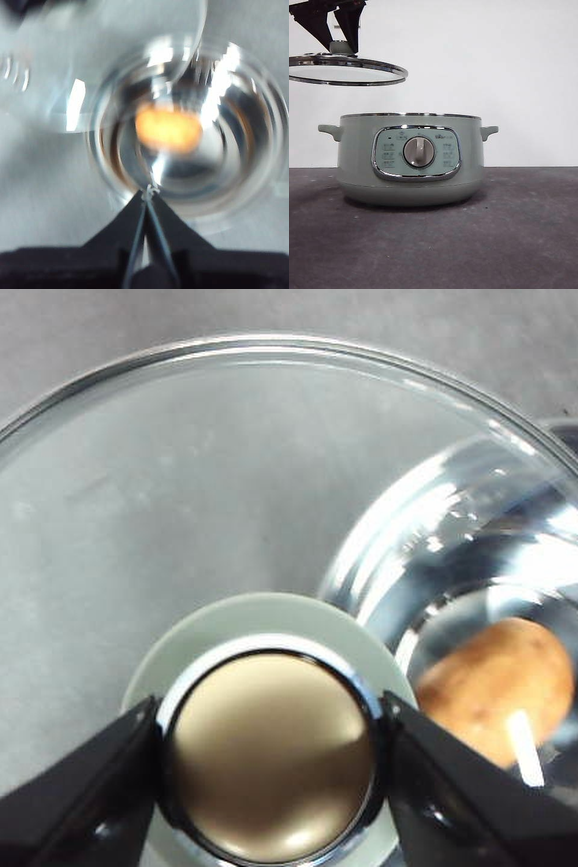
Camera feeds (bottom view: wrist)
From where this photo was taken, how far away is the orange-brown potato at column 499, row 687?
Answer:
The camera is 0.304 metres from the orange-brown potato at column 499, row 687.
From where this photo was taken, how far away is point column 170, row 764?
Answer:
The camera is 0.109 metres from point column 170, row 764.
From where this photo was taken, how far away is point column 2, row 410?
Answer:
The camera is 0.452 metres from point column 2, row 410.
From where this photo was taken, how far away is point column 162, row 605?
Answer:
The camera is 0.418 metres from point column 162, row 605.
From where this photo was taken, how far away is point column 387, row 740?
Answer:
The camera is 0.114 metres from point column 387, row 740.
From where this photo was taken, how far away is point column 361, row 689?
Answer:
The camera is 0.111 metres from point column 361, row 689.
